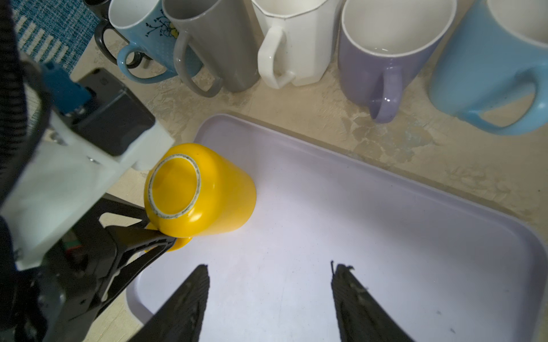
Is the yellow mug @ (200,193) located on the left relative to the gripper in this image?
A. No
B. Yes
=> B.
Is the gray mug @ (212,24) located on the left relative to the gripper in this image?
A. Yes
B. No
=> A.
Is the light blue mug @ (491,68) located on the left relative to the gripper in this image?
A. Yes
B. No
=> B.
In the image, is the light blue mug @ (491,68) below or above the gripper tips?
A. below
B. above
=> B.
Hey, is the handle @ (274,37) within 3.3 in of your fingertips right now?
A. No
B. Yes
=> A.
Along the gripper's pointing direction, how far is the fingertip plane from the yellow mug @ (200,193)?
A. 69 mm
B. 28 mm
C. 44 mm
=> A.
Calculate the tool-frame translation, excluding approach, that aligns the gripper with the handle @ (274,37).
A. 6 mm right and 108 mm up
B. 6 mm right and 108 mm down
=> A.
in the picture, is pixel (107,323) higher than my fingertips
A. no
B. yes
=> A.
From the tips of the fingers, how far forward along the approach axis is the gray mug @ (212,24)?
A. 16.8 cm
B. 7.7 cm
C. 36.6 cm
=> A.
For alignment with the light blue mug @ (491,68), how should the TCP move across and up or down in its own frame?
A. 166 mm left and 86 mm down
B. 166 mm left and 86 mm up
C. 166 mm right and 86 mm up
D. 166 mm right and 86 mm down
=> C.
